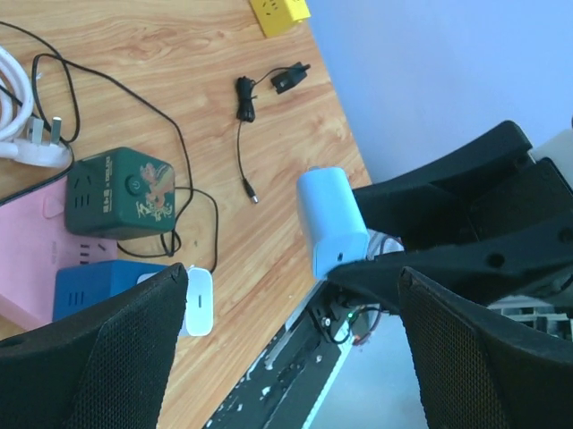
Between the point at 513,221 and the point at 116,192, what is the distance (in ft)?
0.804

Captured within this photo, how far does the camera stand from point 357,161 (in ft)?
2.511

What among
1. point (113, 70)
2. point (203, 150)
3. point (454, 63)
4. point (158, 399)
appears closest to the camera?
point (158, 399)

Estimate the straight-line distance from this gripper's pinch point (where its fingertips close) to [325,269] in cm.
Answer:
5.3

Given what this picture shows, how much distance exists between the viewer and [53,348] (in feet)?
0.218

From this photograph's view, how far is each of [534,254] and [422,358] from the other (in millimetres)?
103

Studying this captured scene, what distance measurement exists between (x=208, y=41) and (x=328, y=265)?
40.7 centimetres

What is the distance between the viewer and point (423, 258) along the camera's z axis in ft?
0.625

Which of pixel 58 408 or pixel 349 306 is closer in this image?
pixel 58 408

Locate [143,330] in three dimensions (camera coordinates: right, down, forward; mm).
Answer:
(-39, 31, 104)

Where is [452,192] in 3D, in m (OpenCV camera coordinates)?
(0.100, -0.013, 0.230)

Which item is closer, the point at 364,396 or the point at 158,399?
the point at 158,399

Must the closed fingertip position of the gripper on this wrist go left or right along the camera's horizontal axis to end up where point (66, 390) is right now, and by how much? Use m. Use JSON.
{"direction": "left", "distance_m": 0.041}

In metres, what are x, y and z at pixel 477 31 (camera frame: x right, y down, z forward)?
(0.321, -0.307, 0.641)

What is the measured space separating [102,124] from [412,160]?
606 mm

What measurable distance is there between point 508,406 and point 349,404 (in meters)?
0.569

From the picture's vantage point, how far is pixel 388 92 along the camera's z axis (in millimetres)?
752

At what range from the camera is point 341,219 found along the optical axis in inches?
7.22

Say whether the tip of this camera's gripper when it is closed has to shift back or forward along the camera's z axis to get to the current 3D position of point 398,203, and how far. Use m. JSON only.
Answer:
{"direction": "forward", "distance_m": 0.084}

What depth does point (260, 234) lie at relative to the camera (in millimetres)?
501

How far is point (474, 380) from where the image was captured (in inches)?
3.18

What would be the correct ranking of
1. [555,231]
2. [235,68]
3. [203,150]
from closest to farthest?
[555,231] < [203,150] < [235,68]

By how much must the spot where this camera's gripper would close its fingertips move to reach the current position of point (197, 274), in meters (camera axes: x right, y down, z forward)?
(-0.059, 0.019, 0.101)

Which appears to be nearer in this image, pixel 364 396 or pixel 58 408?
pixel 58 408

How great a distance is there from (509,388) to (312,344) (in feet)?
1.614

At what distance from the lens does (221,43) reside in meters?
0.517

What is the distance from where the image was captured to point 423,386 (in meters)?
0.111
